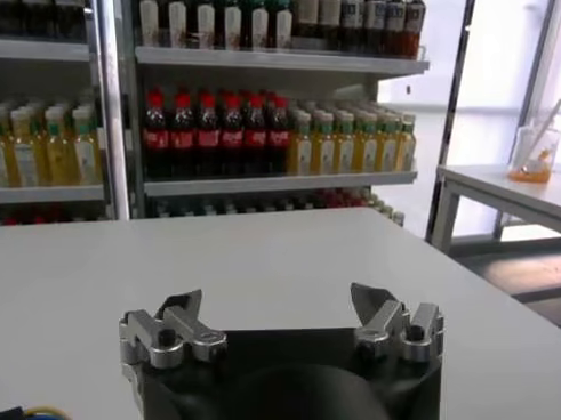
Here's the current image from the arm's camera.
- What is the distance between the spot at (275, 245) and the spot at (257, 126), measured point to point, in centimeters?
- approx. 63.3 centimeters
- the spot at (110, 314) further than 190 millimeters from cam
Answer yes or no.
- yes
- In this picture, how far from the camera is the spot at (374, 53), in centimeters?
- approx. 118.2 centimeters
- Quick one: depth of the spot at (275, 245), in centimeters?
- approx. 54.9 centimeters
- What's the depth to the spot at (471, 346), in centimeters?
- approx. 35.4 centimeters
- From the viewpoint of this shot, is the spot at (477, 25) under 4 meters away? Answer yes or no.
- yes
